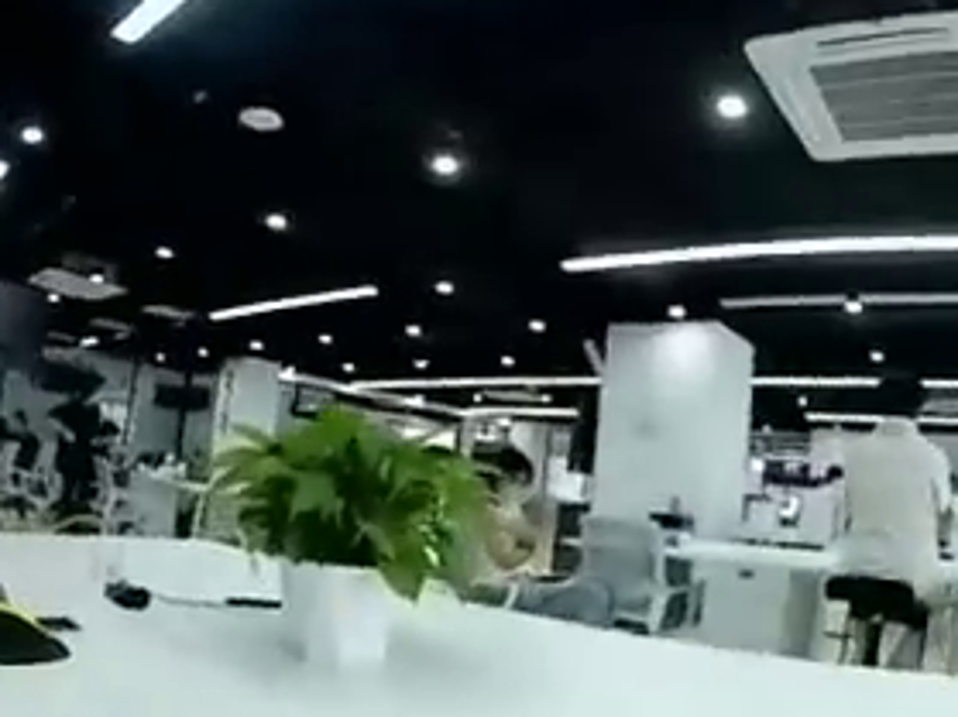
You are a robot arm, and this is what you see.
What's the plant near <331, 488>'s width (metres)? roughly 0.170 metres
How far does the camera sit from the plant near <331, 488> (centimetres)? roughly 79.2 centimetres
